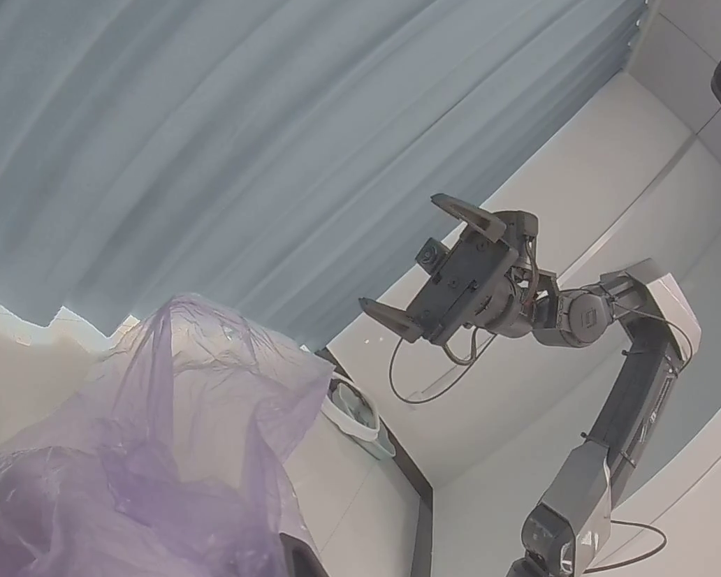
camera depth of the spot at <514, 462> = 155 centimeters
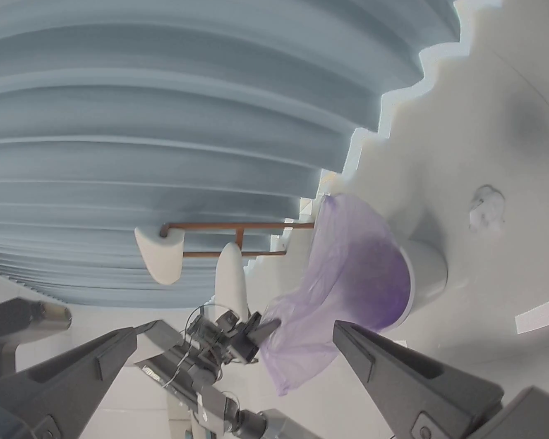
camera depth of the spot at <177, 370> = 40 centimeters
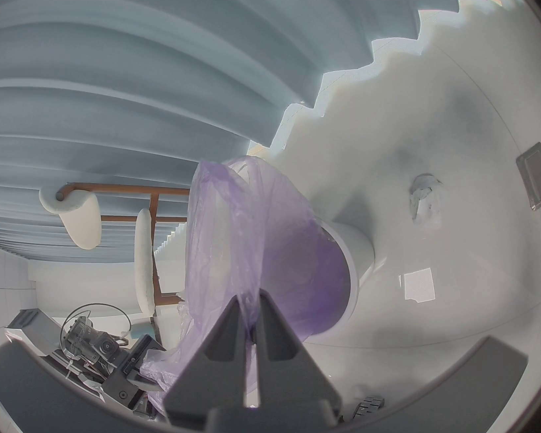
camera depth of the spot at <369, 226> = 40 centimeters
